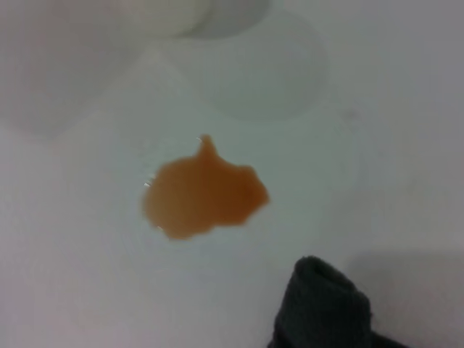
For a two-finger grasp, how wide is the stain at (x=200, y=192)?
53 mm.
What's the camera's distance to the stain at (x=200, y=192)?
228 mm.
